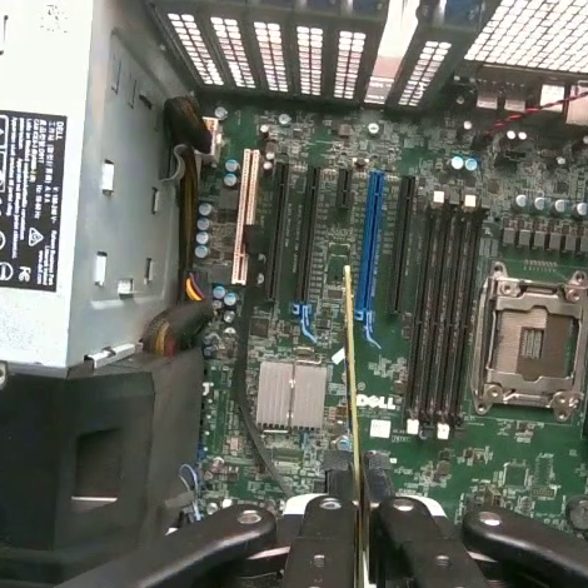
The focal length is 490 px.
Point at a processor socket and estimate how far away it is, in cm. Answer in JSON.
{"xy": [533, 342], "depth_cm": 32.8}
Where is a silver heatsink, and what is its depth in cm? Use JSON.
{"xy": [293, 394], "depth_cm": 32.2}
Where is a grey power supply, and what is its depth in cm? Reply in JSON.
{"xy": [10, 188], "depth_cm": 17.8}
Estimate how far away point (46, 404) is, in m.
0.180
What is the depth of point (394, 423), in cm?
33.2
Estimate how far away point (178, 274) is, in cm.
32.1
